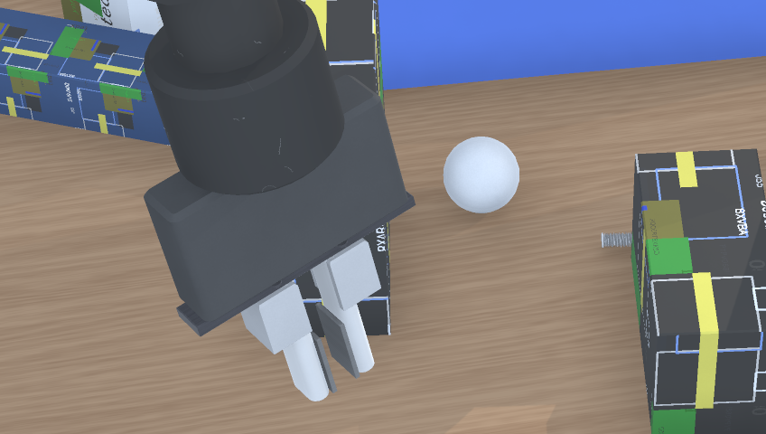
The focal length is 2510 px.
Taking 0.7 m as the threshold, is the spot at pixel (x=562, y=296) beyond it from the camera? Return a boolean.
true
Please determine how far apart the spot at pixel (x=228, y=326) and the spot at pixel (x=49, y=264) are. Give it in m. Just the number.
0.11
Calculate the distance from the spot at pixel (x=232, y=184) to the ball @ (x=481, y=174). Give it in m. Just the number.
0.31
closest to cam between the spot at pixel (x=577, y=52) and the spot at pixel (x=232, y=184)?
spot at pixel (x=232, y=184)
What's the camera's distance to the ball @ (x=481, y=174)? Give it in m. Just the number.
1.29
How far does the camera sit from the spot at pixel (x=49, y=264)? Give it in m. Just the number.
1.30
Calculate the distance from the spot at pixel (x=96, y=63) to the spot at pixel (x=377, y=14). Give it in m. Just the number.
0.21
